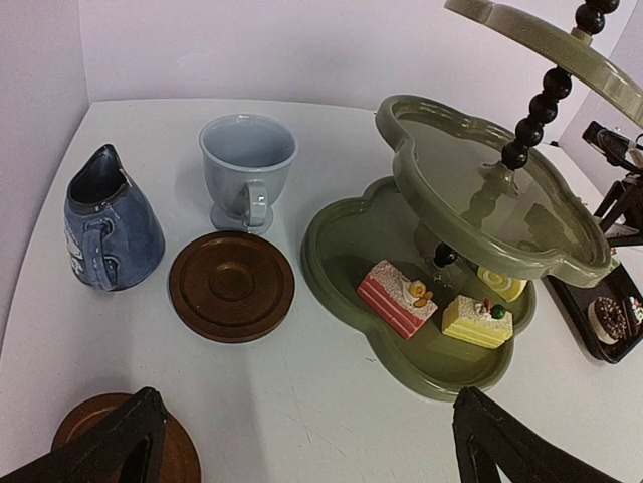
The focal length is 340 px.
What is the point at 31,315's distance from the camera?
0.223 m

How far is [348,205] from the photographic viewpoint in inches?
14.93

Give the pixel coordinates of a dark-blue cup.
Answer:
[105, 226]

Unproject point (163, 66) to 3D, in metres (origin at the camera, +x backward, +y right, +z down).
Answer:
(-0.455, -0.233, -0.264)

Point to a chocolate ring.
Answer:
[608, 318]

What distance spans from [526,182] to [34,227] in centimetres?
50.0

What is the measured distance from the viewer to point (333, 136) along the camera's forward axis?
49.4cm

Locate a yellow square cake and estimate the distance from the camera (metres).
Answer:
[476, 322], 0.278 metres

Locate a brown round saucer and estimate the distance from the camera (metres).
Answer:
(231,287), 0.286 metres

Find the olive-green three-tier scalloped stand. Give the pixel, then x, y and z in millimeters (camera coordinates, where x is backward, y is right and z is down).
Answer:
(472, 191), at (-233, 119, -33)

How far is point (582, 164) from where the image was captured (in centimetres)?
72.9

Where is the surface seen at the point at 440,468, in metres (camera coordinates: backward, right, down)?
(-0.218, 0.104, 0.187)

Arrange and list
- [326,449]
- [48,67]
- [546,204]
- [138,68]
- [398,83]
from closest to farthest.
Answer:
[326,449] < [546,204] < [48,67] < [138,68] < [398,83]

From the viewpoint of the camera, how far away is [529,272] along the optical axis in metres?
0.182

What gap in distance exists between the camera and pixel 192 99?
19.31 inches

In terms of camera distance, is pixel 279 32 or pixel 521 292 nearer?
pixel 521 292

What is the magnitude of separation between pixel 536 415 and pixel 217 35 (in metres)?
0.632

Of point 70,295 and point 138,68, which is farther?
point 138,68

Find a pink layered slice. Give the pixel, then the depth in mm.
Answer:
(397, 298), 279 mm

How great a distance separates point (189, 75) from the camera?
1.574 feet

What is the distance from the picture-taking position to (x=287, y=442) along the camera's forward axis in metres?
0.216

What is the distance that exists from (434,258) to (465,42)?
0.440 m

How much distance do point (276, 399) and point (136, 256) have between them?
16.1 cm
